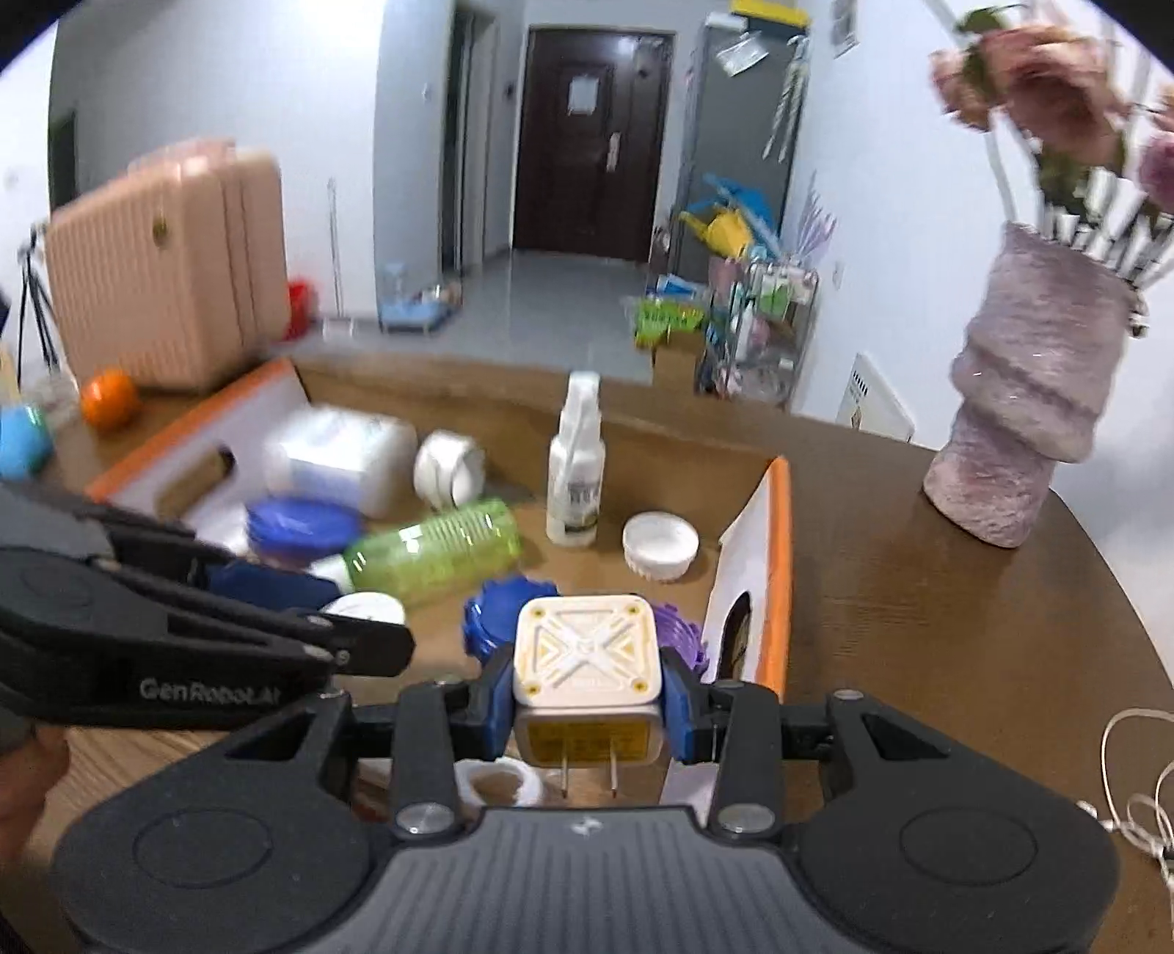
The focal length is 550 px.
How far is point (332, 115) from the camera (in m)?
1.835
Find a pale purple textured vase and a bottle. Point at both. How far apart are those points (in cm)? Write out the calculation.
Pale purple textured vase: at (1033, 369), depth ≈ 26.3 cm
Bottle: at (577, 448), depth ≈ 26.3 cm
Difference in the image plane ≈ 31.0 cm
Depth difference = 26.3 − 26.3 = 0.0 cm
Total distance = √(difference in the image plane² + depth difference²) = √(31.0² + 0.0²) = 31.0 cm
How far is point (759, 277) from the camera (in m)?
1.627
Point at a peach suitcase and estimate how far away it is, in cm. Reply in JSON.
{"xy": [169, 286], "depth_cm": 34.3}
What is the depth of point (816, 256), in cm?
166.1
